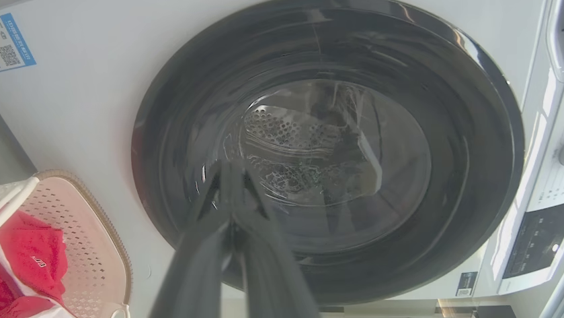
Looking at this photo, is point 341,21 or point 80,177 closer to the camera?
point 341,21

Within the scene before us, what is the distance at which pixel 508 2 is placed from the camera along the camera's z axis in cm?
33.7

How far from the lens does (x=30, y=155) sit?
477 mm

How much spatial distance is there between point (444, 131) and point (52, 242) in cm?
55.6

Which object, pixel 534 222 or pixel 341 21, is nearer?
pixel 341 21

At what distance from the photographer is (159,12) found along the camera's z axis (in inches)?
13.72

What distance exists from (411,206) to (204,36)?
35.1 cm

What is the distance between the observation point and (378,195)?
1.646 ft

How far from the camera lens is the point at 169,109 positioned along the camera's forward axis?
0.38 metres

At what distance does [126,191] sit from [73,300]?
0.751 ft

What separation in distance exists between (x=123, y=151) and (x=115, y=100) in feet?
0.27

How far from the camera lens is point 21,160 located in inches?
19.88

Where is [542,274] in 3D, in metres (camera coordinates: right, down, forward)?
(0.439, 0.194, 0.607)

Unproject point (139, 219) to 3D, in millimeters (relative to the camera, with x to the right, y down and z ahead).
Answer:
(-240, 103, 538)

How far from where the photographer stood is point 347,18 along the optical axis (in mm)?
330

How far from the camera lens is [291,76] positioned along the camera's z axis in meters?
0.39

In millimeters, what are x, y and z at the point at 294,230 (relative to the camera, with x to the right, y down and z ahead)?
(19, 111, 535)

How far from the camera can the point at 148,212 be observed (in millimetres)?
454

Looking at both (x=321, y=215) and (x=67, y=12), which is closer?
(x=67, y=12)

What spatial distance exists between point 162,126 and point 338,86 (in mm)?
221
